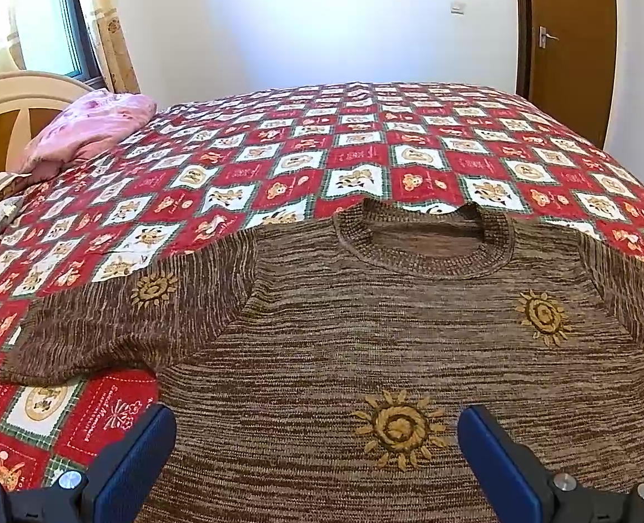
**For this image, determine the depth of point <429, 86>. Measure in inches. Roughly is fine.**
Somewhere near 47 inches.

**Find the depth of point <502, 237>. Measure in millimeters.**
The camera is 318 millimeters from point <502, 237>.

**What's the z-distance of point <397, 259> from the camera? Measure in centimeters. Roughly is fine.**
31 centimeters or so.

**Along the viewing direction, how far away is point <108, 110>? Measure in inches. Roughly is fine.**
About 43 inches from the camera.

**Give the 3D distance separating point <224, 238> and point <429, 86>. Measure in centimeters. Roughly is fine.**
Best guess: 118 centimeters.

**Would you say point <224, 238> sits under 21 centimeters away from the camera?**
no

